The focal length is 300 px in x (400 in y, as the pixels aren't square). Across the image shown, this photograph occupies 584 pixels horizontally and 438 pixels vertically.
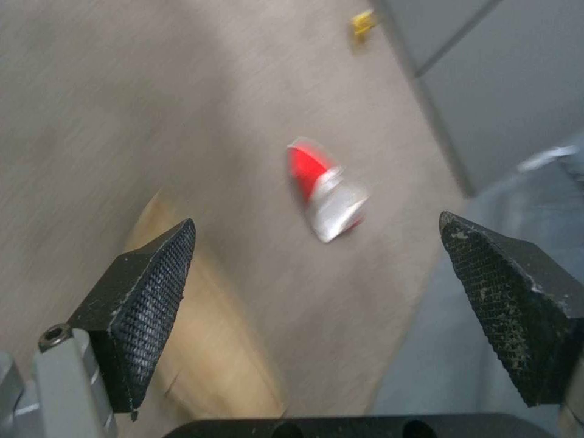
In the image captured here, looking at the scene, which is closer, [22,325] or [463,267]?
[463,267]

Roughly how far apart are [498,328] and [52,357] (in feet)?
0.401

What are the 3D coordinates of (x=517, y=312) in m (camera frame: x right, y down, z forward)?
(0.065, 0.020, 0.085)

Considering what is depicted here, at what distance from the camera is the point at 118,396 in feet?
0.256

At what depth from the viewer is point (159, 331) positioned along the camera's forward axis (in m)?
0.095

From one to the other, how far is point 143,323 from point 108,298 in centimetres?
1.1

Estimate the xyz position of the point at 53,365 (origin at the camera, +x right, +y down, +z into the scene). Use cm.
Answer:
(-5.2, 2.4, 6.4)

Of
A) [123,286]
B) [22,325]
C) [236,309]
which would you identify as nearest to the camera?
[123,286]

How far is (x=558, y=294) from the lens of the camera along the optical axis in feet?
0.246

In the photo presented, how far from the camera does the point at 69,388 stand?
0.199 feet

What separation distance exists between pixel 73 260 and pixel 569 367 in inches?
12.86

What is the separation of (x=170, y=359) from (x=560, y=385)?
286 millimetres

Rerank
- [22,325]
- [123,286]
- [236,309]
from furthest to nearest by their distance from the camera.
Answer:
1. [236,309]
2. [22,325]
3. [123,286]

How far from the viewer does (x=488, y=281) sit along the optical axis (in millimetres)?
97

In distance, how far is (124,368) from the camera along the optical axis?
0.076 metres

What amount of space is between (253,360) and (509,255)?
26.7cm

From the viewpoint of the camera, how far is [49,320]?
242 millimetres

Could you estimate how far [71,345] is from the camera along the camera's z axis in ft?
0.221

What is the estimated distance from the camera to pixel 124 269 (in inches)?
3.56

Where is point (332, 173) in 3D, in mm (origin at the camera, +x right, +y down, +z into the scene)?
(67, -60, 505)

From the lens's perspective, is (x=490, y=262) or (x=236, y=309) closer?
(x=490, y=262)
